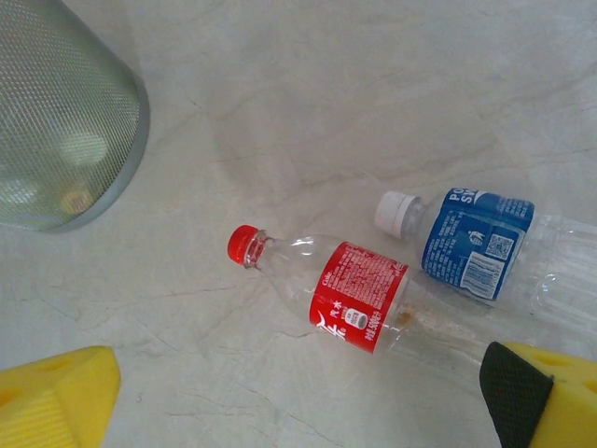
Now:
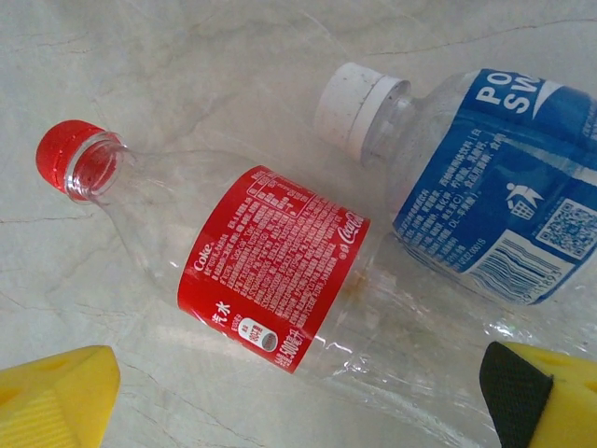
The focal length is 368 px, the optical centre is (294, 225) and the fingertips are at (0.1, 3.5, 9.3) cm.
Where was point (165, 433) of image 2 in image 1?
[274, 445]
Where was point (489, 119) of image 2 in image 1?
[455, 206]
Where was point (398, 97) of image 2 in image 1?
[416, 204]
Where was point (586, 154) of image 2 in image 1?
[498, 216]
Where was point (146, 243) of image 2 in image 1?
[290, 282]
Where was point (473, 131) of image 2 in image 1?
[449, 211]
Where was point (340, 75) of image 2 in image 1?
[386, 195]
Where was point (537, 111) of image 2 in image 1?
[475, 201]
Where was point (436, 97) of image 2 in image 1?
[433, 202]
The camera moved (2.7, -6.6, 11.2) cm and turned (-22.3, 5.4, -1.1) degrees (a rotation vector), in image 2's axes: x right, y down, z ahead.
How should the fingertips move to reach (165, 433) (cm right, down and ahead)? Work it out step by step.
In image 1: (274, 445)
Lens distortion: small
With the camera's turn undone = (274, 445) rotated by (22.3, -5.4, 1.1) degrees = (241, 281)
Disparity in y = 281 − 433 = -152 px
Pixels from centre = 281 − 225 = 56 px
Depth = (focal length × move down − pixels from centre × move ahead) ÷ disparity = (368 × (-6.6) − 56 × 11.2) ÷ (-152) = (-2428.8 − 627.2) ÷ (-152) = -3056 ÷ (-152) = 20.1 cm
Right of the camera = (x − centre x) × depth ÷ focal length = (165 − 294) × 20.1 ÷ 368 = -7.0 cm
Down from the camera = (y − centre y) × depth ÷ focal length = (433 − 225) × 20.1 ÷ 368 = 11.4 cm
Offset = (right, down, depth) − fingertips = (-7.0, 11.4, 20.1) − (0.1, 3.5, 9.3) = (-7.1, 7.9, 10.8) cm
If I closed now, would that point be between the fingertips? no
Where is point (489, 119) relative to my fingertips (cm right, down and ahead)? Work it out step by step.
In image 1: (455, 206)
Lens distortion: small
With the camera's turn undone = (455, 206) rotated by (22.3, -5.4, 1.1) degrees = (430, 58)
Disparity in y = 58 − 119 = -61 px
Pixels from centre = 58 − 225 = -167 px
Depth = (focal length × move down − pixels from centre × move ahead) ÷ disparity = (368 × (-6.6) − (-167) × 11.2) ÷ (-61) = (-2428.8 − (-1870.4)) ÷ (-61) = -558.4 ÷ (-61) = 9.2 cm
Right of the camera = (x − centre x) × depth ÷ focal length = (489 − 294) × 9.2 ÷ 368 = 4.9 cm
Down from the camera = (y − centre y) × depth ÷ focal length = (119 − 225) × 9.2 ÷ 368 = -2.6 cm
Offset = (right, down, depth) − fingertips = (4.9, -2.6, 9.2) − (0.1, 3.5, 9.3) = (4.8, -6.1, -0.1) cm
If I closed now, would that point be between the fingertips? no
